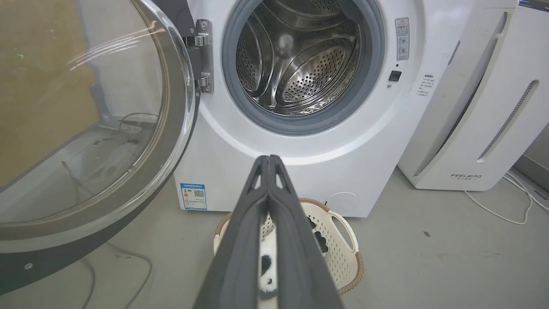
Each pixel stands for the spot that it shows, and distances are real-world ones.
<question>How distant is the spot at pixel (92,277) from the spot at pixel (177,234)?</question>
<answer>21.8 centimeters.</answer>
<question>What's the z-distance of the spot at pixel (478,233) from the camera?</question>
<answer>71.9 centimeters.</answer>
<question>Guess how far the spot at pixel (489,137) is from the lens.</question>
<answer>71.4 centimeters.</answer>
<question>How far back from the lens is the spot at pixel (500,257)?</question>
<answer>63.7 centimeters.</answer>
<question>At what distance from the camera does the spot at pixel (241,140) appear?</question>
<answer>53.9 centimeters.</answer>
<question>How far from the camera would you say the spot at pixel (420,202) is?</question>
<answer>82.9 centimeters.</answer>
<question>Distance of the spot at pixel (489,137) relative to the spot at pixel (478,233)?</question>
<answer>35.0 centimeters.</answer>
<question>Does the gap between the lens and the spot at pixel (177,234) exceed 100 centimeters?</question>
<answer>No.</answer>
